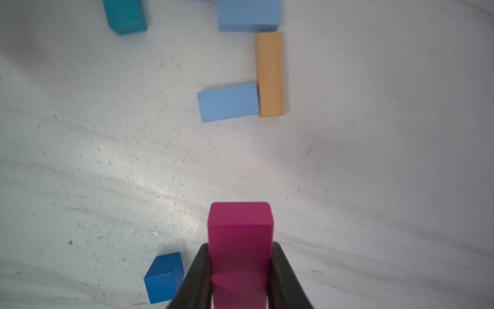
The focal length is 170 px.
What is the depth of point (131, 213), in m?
0.194
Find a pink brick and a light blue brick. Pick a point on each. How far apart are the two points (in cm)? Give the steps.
Pink brick: at (240, 223), depth ≈ 7.0 cm
Light blue brick: at (223, 103), depth ≈ 17.0 cm
Difference in the image plane ≈ 7.5 cm
Depth difference = 17.0 - 7.0 = 10.0 cm
Distance = √(difference in the image plane² + depth difference²) = √(7.5² + 10.0²) = 12.5 cm
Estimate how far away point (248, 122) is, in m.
0.190
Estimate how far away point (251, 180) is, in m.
0.198
